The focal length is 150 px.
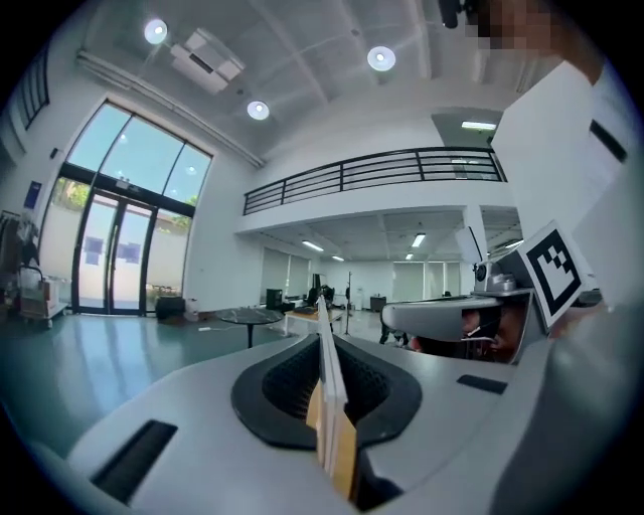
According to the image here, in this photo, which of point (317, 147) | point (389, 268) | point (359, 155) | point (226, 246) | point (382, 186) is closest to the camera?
point (382, 186)

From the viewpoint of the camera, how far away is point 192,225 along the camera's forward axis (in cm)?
283.8

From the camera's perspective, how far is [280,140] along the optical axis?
3.540m

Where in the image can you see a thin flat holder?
[330, 387]

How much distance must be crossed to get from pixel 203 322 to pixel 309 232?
10.920ft

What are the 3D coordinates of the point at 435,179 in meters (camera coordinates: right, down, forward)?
(1.819, -1.329, 1.881)

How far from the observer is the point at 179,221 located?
2673mm

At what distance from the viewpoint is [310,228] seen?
3766 mm

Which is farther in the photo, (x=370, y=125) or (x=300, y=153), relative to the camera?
(x=300, y=153)

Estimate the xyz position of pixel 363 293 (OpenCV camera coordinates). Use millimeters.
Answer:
(1856, 1242, 6197)

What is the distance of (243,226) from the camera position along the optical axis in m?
3.646

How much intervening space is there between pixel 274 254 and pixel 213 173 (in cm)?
315.9

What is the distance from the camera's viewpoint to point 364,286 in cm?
621.0

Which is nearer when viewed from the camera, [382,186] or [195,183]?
[382,186]

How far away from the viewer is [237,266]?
3.927 metres

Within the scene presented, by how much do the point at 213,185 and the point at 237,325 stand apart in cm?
344.9

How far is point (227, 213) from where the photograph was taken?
357.6 centimetres

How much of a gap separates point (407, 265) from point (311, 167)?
16.289 feet
